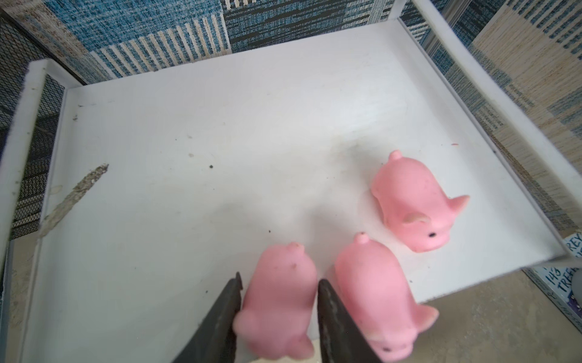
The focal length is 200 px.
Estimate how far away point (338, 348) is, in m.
0.06
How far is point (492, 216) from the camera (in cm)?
12.0
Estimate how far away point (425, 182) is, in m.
0.10
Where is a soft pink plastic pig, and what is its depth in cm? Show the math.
Location: (271, 320)
Edge pixels: (244, 299), (314, 302)
Apparent size = sqrt((314 - 244)^2 + (302 - 299)^2) = 70 px
Physical size: about 2.9 cm
Distance = focal length * physical size / apparent size = 200 * 2.9 / 70 = 8.3 cm
